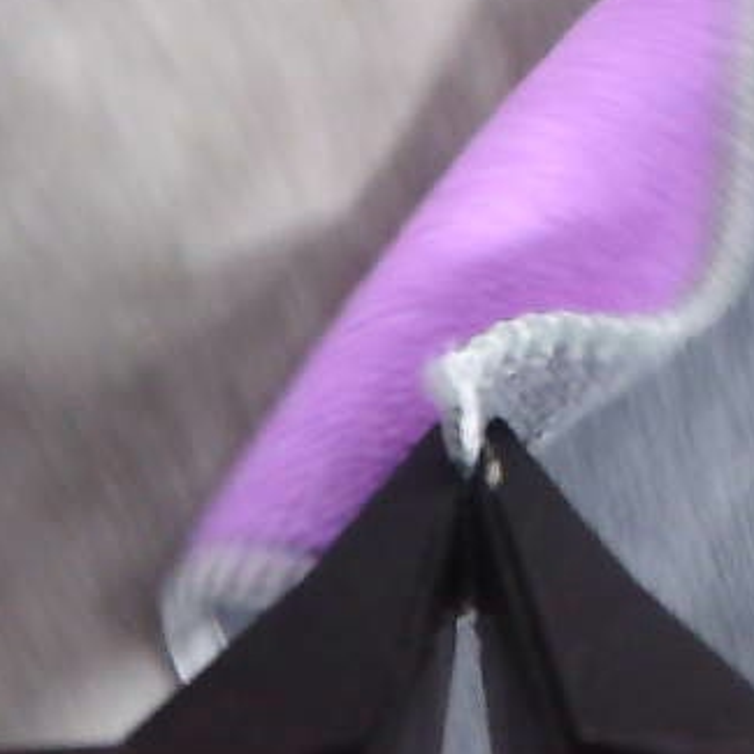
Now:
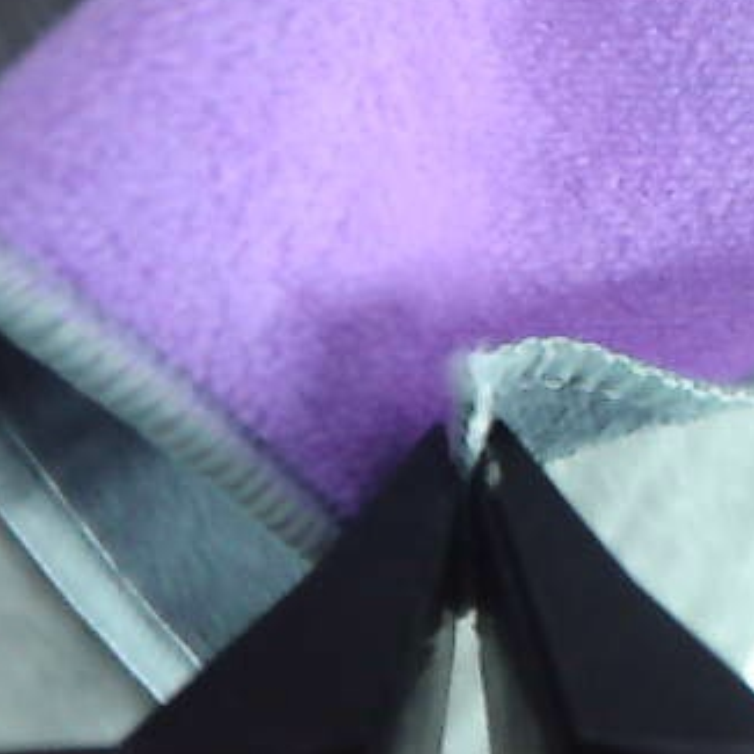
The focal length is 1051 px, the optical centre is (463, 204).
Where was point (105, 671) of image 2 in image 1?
out of view
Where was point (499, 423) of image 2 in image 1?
on the gripper
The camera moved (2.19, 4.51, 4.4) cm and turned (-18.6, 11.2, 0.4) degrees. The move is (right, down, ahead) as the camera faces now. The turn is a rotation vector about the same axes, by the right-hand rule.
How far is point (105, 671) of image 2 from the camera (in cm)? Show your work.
Same point in image 1: out of view, so can't triangulate
Depth ≈ 14.1 cm
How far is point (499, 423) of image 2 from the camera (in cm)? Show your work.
Same point in image 1: it moves with the camera, so can't triangulate
Depth ≈ 12.2 cm
